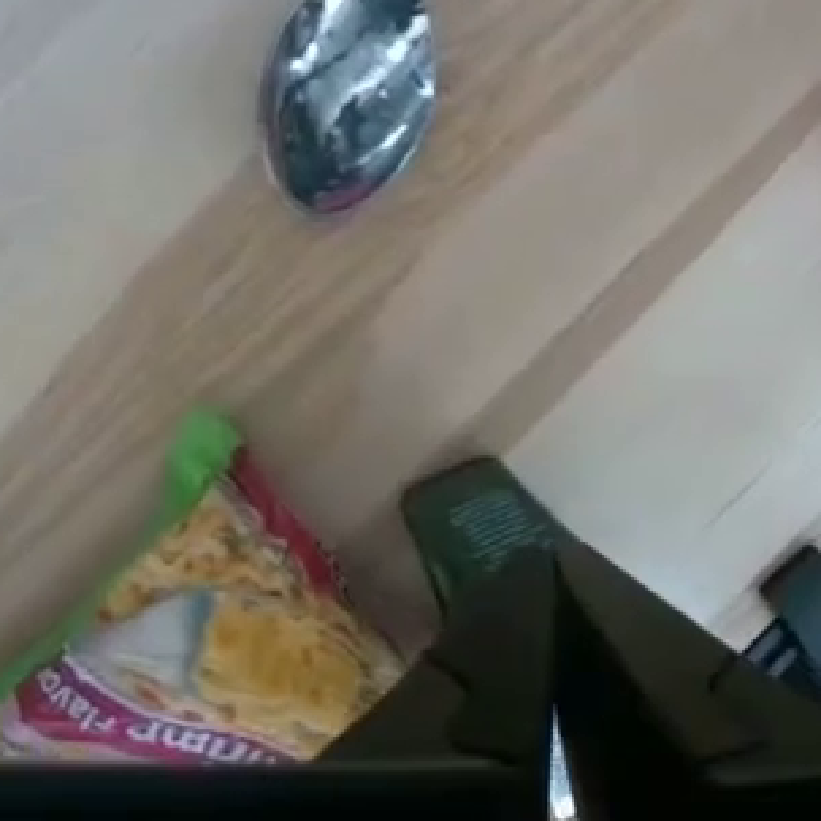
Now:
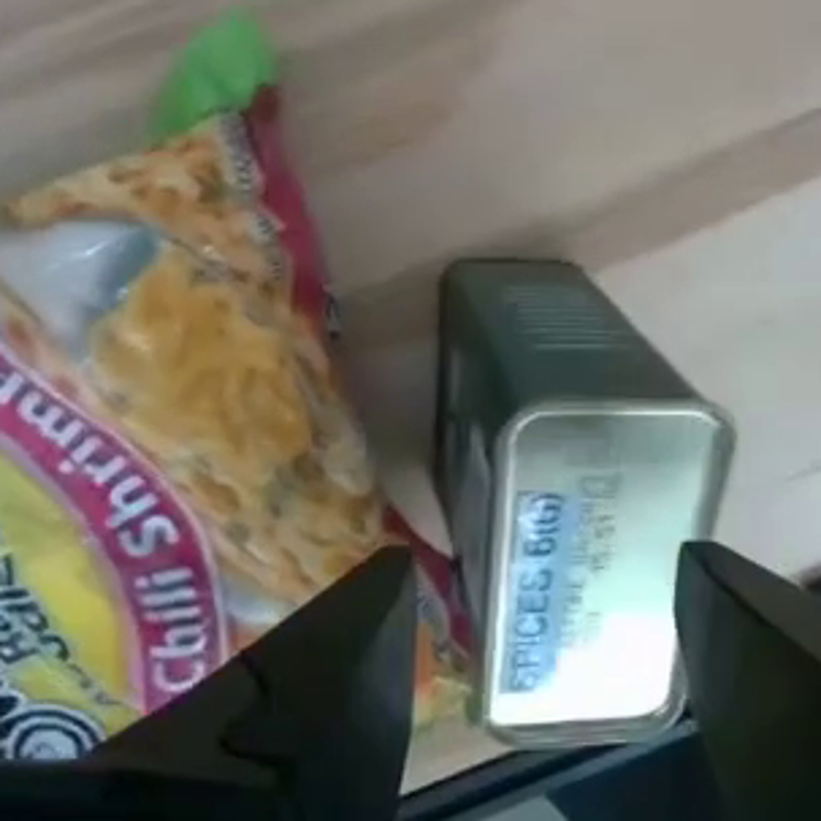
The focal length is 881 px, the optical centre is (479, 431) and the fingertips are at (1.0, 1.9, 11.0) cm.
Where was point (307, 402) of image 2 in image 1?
[350, 650]
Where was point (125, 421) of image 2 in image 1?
[237, 721]
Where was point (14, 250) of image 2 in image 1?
[121, 639]
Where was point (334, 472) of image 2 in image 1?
[383, 688]
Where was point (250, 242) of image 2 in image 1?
[272, 567]
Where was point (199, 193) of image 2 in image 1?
[226, 550]
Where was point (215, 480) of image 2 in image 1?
[312, 732]
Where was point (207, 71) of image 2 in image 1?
[193, 454]
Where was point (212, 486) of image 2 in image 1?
[312, 736]
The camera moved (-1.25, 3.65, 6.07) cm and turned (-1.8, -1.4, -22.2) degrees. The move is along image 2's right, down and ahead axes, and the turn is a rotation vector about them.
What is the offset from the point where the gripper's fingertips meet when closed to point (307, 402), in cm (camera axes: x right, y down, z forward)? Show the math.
Same point in image 1: (350, 650)
Lens distortion: small
Corrected for the turn = (350, 650) rotated by (1.8, 1.4, 22.2) degrees = (305, 561)
Shift in y = 561 - 402 = 159 px
Pixels from centre = 561 - 431 = 130 px
Depth = (focal length · move down - pixels from centre · move ahead) / shift = (881 · 3.65 - 130 · 6.07) / 159 = (3215.65 - 789.1) / 159 = 2426.55 / 159 = 15.3 cm
Right of the camera = (x - centre x) · depth / focal length = (307 - 479) · 15.3 / 881 = -3.0 cm
Down from the camera = (y - centre y) · depth / focal length = (402 - 431) · 15.3 / 881 = -0.5 cm
Offset = (right, down, depth) - fingertips = (-3.0, -0.5, 15.3) - (1.0, 1.9, 11.0) = (-4.0, -2.4, 4.3) cm
Would the fingertips close on that exact spot? no
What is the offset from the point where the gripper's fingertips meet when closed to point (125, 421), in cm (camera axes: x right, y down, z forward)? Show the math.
Same point in image 1: (237, 721)
Lens distortion: small
Corrected for the turn = (237, 721) rotated by (1.8, 1.4, 22.2) degrees = (177, 583)
Shift in y = 583 - 421 = 162 px
Pixels from centre = 583 - 431 = 152 px
Depth = (focal length · move down - pixels from centre · move ahead) / shift = (881 · 3.65 - 152 · 6.07) / 162 = (3215.65 - 922.64) / 162 = 2293.01 / 162 = 14.2 cm
Right of the camera = (x - centre x) · depth / focal length = (125 - 479) · 14.2 / 881 = -5.7 cm
Down from the camera = (y - centre y) · depth / focal length = (421 - 431) · 14.2 / 881 = -0.2 cm
Offset = (right, down, depth) - fingertips = (-5.7, -0.2, 14.2) - (1.0, 1.9, 11.0) = (-6.7, -2.1, 3.2) cm
Would the fingertips close on that exact spot? no
